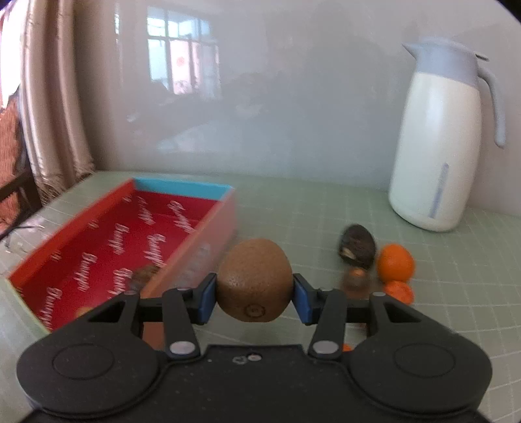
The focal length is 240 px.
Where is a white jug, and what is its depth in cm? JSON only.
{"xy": [436, 143], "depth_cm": 23.4}
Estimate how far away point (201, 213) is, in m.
0.328
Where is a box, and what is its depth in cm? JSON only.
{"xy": [195, 238], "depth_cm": 21.4}
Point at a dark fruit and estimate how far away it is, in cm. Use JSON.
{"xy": [357, 241], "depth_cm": 24.3}
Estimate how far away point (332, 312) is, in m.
0.075
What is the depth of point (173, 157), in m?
0.540
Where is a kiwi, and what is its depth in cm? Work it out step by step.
Location: (255, 280)
Edges: (217, 280), (293, 280)
Apparent size = 293 - 217 = 76 px
Actual size ≈ 3.8 cm
Depth = focal length × actual size / apparent size = 240 × 3.8 / 76 = 12.0 cm
